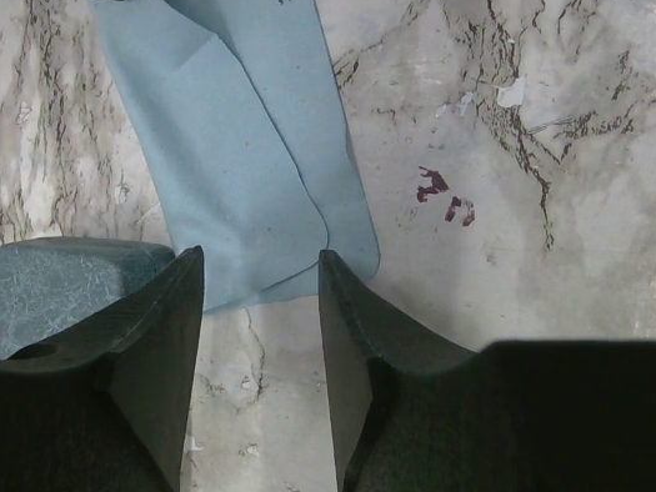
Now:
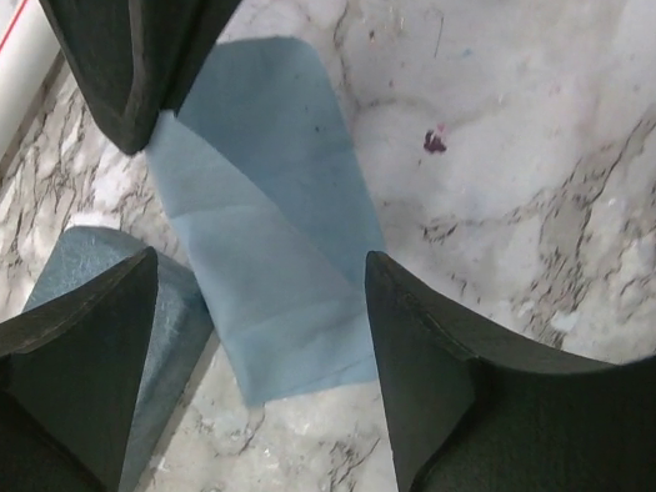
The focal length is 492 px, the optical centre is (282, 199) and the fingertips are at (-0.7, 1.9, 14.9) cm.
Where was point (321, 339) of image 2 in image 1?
[272, 237]
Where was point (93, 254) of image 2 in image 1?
[20, 263]
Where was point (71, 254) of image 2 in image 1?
[3, 274]
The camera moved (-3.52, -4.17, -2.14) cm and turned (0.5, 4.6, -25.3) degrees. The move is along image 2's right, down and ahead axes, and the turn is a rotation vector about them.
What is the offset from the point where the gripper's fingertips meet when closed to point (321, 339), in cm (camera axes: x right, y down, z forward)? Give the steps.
Match in image 1: (272, 237)
Lens distortion: small
Corrected for the turn = (272, 237) rotated by (-0.5, -4.6, 25.3) degrees = (217, 225)
Shift in y = 225 − 339 = -114 px
Pixels from centre = 225 − 199 = 26 px
Depth = (focal length × move down − pixels from centre × move ahead) / shift = (492 × (-4.17) − 26 × (-2.14)) / (-114) = (-2051.64 − (-55.64)) / (-114) = -1996 / (-114) = 17.5 cm
Right of the camera = (x − centre x) × depth / focal length = (321 − 282) × 17.5 / 492 = 1.4 cm
Down from the camera = (y − centre y) × depth / focal length = (339 − 199) × 17.5 / 492 = 5.0 cm
Offset = (right, down, depth) − fingertips = (1.4, 5.0, 17.5) − (-0.7, 1.9, 14.9) = (2.1, 3.1, 2.6) cm
Between the fingers? no
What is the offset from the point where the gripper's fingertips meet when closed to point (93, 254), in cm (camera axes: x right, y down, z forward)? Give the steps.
Match in image 1: (20, 263)
Lens distortion: small
Corrected for the turn = (20, 263) rotated by (-0.5, -4.6, 25.3) degrees = (-35, 138)
Shift in x = -35 − 93 = -128 px
Pixels from centre = -35 − 282 = -317 px
Depth = (focal length × move right − pixels from centre × move ahead) / shift = (492 × (-3.52) − (-317) × (-2.14)) / (-128) = (-1731.84 − 678.38) / (-128) = -2410.22 / (-128) = 18.8 cm
Right of the camera = (x − centre x) × depth / focal length = (93 − 282) × 18.8 / 492 = -7.2 cm
Down from the camera = (y − centre y) × depth / focal length = (254 − 199) × 18.8 / 492 = 2.1 cm
Offset = (right, down, depth) − fingertips = (-7.2, 2.1, 18.8) − (-0.7, 1.9, 14.9) = (-6.5, 0.2, 3.9) cm
Between the fingers? no
